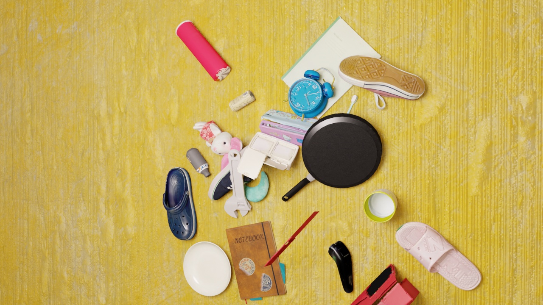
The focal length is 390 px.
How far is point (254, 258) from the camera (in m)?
1.25
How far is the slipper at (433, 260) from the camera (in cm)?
103.3
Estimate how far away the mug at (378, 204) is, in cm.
106.5
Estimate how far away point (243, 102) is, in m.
1.24
